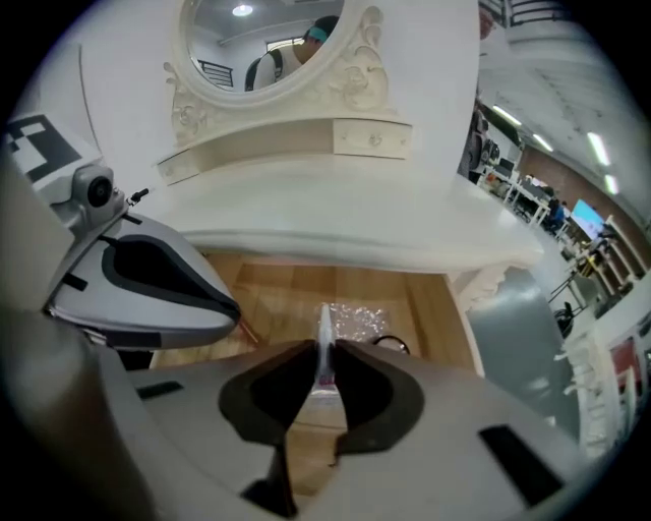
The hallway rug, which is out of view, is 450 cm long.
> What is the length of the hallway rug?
450 cm
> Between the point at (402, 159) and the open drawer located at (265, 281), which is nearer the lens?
The open drawer located at (265, 281)
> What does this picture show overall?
A gripper with black fingertips holds a slim, pale item over the drawer of a white dressing table with an ornate mirror, with a second gripper on the left and a large workspace in the background.
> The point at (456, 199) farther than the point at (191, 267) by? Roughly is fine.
3 inches
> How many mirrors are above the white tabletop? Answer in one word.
One
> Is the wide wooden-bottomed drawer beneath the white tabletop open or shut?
The drawer is open.
